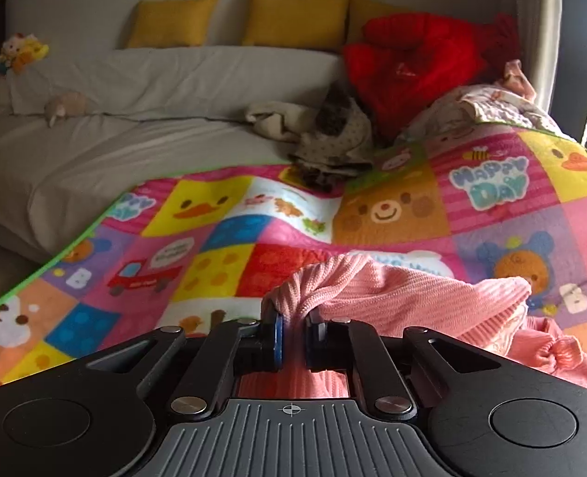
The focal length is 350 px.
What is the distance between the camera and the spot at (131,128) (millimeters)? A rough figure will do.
1075 mm
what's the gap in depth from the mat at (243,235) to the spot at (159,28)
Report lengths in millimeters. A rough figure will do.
690 mm
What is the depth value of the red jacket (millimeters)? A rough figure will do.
871 mm
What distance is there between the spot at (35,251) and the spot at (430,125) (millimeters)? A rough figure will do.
1188 mm
